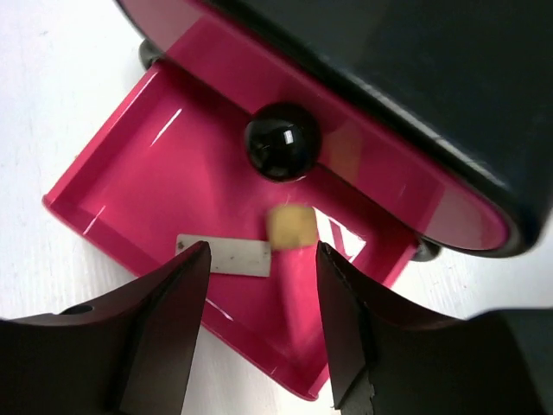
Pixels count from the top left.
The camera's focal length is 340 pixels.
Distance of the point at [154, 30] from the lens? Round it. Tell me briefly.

14 cm, roughly.

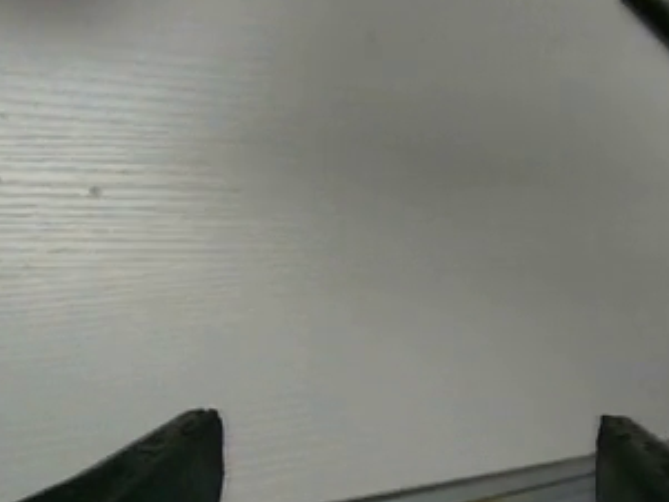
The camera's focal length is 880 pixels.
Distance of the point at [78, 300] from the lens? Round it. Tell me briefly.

34 cm, roughly.

